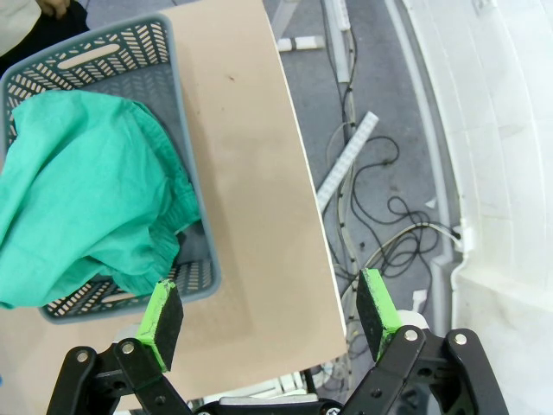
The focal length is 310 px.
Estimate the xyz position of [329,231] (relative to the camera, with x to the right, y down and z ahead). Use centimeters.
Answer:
(23.9, 8.2, 142.4)

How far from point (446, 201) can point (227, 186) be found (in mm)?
1426

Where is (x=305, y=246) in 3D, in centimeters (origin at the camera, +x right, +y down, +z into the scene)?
(4.0, 4.8, 44.8)

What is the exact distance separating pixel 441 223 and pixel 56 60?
1.672 metres

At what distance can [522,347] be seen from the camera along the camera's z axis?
0.955 m

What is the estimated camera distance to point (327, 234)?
1.425 metres

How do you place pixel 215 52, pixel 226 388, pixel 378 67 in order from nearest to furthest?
pixel 215 52 → pixel 226 388 → pixel 378 67

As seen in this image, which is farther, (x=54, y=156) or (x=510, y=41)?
(x=510, y=41)

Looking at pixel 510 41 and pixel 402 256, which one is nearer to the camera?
pixel 510 41

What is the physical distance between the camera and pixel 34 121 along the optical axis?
0.819ft

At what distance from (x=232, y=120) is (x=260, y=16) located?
0.169 metres

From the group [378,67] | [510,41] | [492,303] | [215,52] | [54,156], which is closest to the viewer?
[54,156]

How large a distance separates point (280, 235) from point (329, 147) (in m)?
1.031

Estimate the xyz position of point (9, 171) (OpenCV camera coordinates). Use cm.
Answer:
(-25.1, -3.9, 21.7)

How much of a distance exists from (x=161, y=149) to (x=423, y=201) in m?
1.432

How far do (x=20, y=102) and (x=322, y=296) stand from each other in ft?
1.643

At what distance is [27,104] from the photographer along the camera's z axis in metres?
0.262

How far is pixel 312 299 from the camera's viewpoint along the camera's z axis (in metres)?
0.457

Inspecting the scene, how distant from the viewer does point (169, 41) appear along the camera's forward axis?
27.1cm

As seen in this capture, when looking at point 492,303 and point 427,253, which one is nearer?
point 492,303

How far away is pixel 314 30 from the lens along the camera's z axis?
131.5cm

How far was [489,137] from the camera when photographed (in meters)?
1.106

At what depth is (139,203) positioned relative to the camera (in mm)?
284
